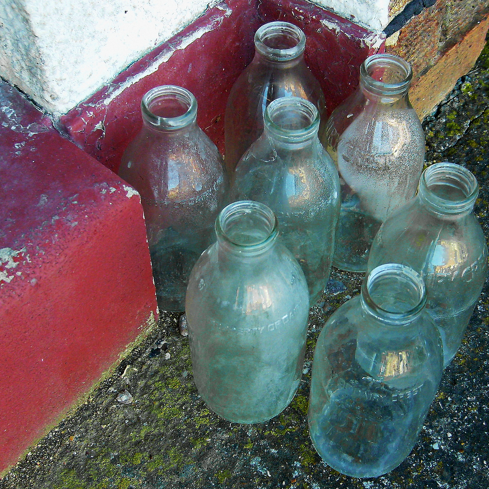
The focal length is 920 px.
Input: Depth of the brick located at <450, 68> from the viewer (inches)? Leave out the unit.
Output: 35.0
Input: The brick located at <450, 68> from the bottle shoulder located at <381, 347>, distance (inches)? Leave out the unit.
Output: 15.8
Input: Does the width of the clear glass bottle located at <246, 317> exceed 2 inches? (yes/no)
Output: Yes
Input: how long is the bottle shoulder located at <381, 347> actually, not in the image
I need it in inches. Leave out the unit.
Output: 3.1
